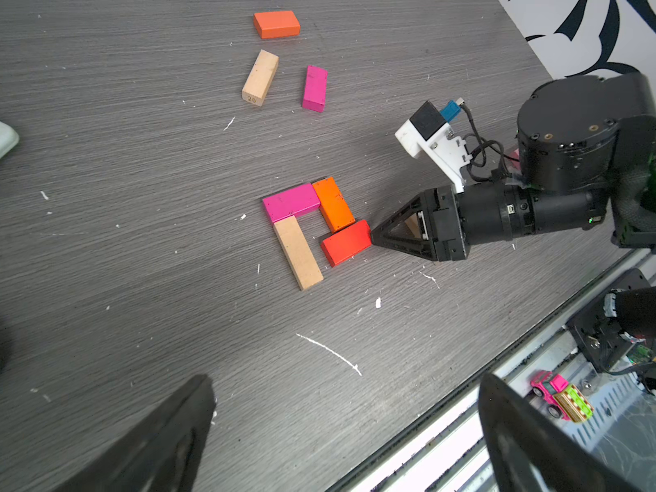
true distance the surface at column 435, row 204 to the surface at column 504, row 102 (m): 0.388
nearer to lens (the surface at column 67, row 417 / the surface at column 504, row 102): surface at column 67, row 417
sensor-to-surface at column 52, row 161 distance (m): 0.277
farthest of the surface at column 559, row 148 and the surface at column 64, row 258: surface at column 64, row 258
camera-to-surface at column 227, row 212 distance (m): 0.304
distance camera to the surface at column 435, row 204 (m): 0.258
